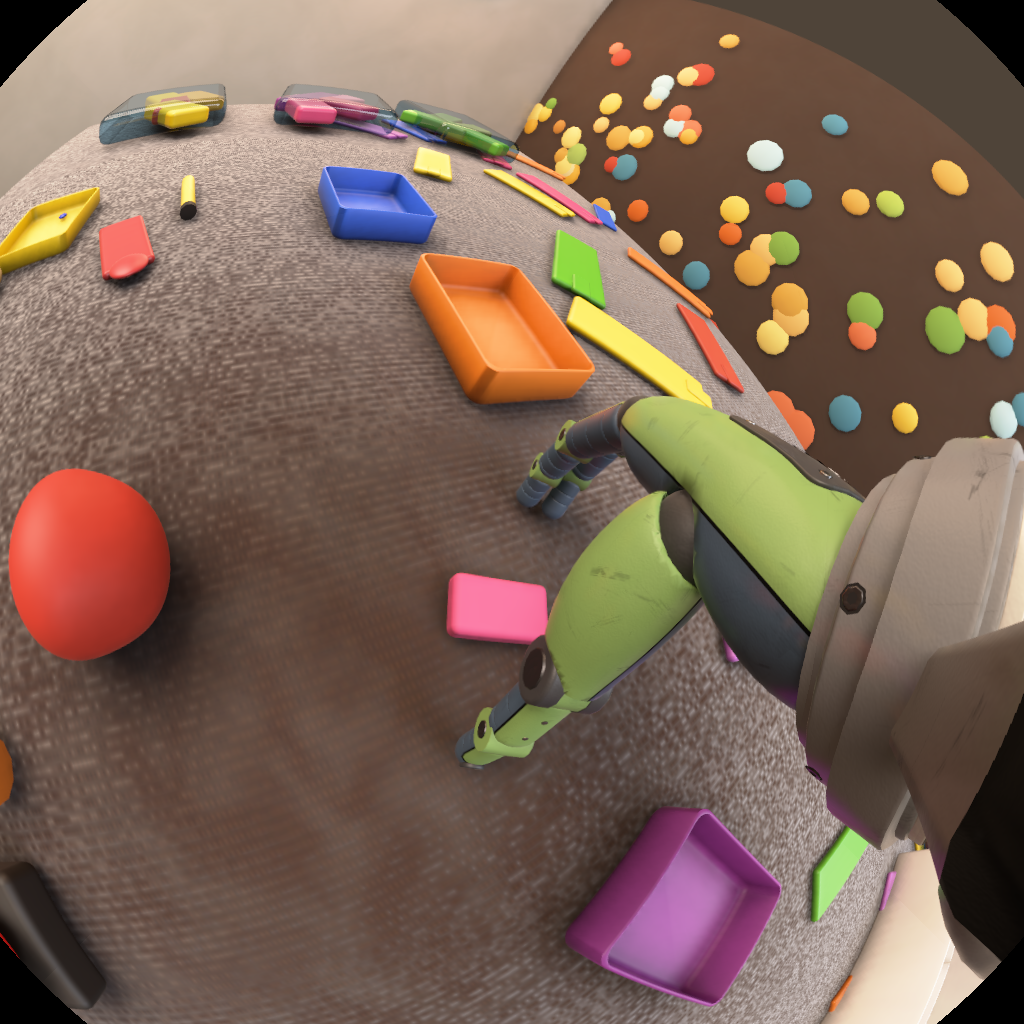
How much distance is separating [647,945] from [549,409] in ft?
1.22

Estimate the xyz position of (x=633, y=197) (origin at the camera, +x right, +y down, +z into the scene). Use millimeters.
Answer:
(410, -1061, 1018)

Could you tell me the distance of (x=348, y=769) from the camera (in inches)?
5.12

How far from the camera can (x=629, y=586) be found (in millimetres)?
79

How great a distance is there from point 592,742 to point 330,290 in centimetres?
34.5

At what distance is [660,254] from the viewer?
3.380ft

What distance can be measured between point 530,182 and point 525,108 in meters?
1.17

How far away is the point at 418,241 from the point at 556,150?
1.50 metres

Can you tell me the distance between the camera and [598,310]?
40.1 centimetres

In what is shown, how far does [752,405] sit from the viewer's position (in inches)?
21.87

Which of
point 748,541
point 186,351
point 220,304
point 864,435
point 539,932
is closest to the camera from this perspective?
point 748,541

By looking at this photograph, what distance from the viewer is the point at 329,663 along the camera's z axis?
148 mm

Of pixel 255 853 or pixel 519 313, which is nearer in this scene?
pixel 255 853

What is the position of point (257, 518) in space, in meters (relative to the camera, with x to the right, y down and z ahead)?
(-0.118, 0.003, 0.160)

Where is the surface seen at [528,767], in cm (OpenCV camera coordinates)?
(0.8, 12.1, 16.3)

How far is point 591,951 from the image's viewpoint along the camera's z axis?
3.91 inches

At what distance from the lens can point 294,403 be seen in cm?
19.5

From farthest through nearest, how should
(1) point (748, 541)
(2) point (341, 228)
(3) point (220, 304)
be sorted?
(2) point (341, 228), (3) point (220, 304), (1) point (748, 541)

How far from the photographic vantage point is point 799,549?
0.161 feet

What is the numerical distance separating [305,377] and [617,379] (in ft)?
0.91

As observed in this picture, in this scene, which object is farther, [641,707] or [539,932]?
[641,707]

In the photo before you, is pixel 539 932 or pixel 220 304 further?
pixel 220 304

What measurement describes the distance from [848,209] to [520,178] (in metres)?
0.84
